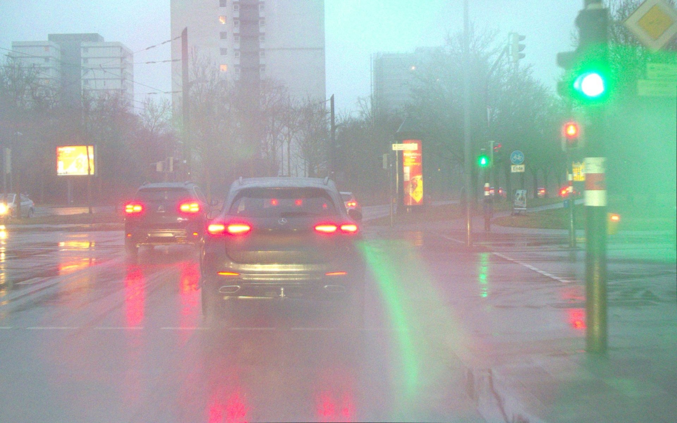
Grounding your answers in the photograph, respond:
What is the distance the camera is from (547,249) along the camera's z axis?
10.9m

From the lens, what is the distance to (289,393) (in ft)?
41.4

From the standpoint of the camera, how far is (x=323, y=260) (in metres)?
12.8

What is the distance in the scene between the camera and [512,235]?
10926 millimetres

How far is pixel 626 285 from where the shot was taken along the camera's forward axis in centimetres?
1077

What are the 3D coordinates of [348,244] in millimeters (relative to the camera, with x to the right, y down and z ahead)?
(134, 385, 12714)

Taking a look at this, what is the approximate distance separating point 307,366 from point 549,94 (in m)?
3.88

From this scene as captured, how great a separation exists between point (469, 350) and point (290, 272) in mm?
2213

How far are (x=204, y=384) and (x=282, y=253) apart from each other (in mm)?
1572

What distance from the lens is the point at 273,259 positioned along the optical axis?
41.6 feet

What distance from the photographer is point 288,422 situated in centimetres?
1260

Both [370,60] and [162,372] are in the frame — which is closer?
[162,372]

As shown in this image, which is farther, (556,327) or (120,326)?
(120,326)

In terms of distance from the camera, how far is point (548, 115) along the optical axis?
1087 cm

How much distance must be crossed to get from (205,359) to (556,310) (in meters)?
3.86

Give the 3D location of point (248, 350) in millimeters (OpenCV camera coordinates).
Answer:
(-913, 1481, 12611)

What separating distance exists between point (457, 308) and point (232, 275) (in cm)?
238

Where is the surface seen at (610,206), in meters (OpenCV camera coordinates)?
(2.44, -0.01, 10.77)

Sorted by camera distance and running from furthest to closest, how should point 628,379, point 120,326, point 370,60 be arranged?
point 370,60 → point 120,326 → point 628,379

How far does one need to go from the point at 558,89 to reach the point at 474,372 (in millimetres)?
2643

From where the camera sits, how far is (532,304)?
35.6 ft

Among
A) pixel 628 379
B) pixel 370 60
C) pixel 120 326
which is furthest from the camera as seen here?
pixel 370 60

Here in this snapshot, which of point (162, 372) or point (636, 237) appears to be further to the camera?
point (162, 372)
